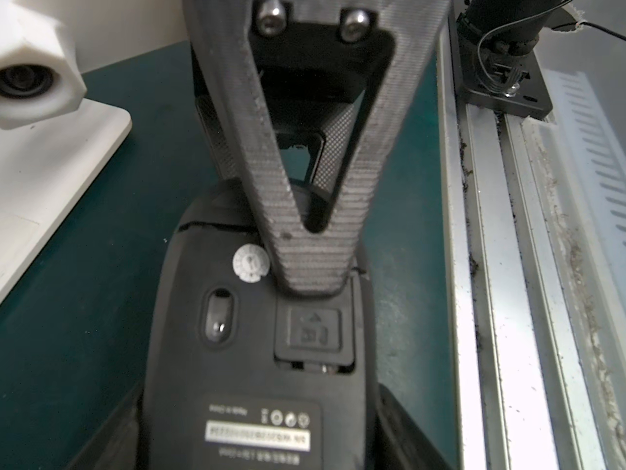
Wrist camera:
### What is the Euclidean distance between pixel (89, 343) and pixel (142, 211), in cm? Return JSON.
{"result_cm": 6.6}

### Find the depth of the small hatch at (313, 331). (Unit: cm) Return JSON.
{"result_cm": 8.1}

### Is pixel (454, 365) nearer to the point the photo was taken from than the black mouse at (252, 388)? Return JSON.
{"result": false}

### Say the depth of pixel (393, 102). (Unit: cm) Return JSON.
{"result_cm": 7.8}

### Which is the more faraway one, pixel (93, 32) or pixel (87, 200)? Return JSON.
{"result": "pixel (87, 200)"}

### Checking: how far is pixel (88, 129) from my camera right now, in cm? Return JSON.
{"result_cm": 17.3}

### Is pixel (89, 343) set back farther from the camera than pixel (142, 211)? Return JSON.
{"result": false}

